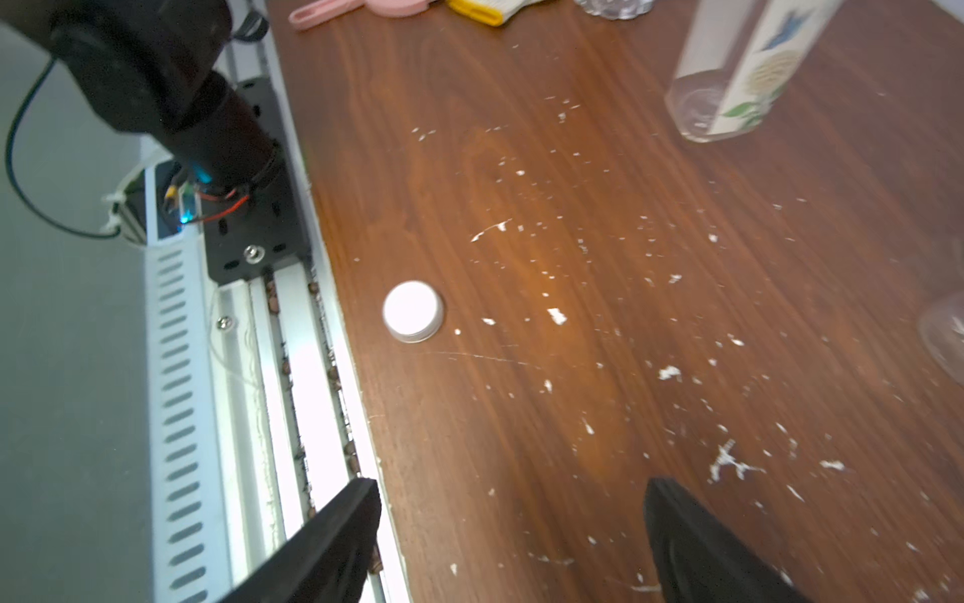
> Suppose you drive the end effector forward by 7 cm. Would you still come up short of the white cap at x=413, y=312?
Yes
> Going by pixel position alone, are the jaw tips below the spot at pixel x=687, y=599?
No.
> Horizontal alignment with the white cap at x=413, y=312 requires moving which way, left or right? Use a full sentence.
With the gripper as reference, the white cap at x=413, y=312 sits to the left.
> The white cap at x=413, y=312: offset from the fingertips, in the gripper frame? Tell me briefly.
Move 6.2 cm left, 2.5 cm down and 14.9 cm forward.
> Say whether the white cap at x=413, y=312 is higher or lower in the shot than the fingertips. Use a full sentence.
The white cap at x=413, y=312 is higher in the shot.
